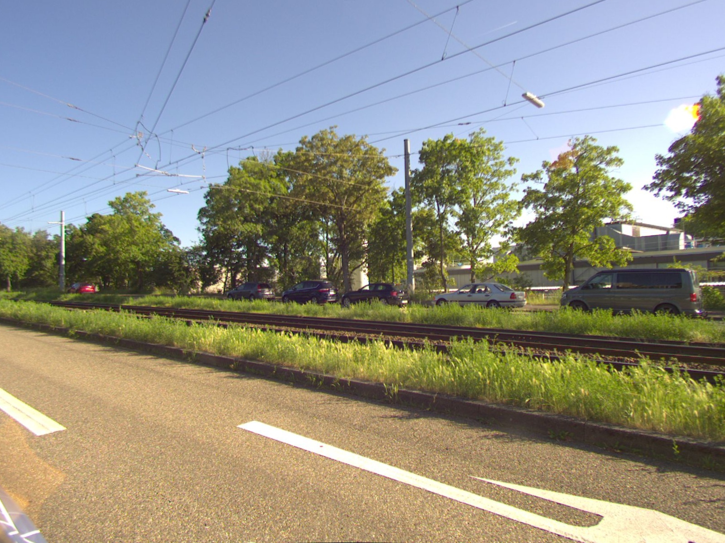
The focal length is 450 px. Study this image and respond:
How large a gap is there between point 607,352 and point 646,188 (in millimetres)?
17973

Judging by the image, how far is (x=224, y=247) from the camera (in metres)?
49.9

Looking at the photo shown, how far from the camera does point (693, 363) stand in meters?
7.26

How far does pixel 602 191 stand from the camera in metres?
26.5

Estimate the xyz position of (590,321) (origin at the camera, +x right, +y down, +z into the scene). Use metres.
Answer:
(5.72, 1.22, 11.49)

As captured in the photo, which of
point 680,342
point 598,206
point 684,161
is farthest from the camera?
point 598,206

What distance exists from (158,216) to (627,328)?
59.1 m

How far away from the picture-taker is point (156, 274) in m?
60.9

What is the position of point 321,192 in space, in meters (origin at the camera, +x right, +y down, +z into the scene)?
(-3.64, -6.65, 39.26)

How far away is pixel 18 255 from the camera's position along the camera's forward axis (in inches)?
2878

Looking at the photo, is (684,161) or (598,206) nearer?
(684,161)

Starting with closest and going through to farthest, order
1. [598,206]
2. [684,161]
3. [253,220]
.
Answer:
[684,161] < [598,206] < [253,220]

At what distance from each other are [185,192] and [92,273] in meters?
41.6

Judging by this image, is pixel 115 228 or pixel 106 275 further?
pixel 106 275

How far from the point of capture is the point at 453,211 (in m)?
30.4

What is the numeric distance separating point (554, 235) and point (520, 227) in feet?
8.83

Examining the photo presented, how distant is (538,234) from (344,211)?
1420 centimetres

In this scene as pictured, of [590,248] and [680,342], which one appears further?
[590,248]

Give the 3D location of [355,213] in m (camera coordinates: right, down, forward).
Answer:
(-0.61, -4.40, 35.16)

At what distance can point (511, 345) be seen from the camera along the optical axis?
9910mm

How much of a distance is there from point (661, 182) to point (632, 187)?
2.56m

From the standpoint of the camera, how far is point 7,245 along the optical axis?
232 feet

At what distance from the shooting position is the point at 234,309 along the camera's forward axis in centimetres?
2125
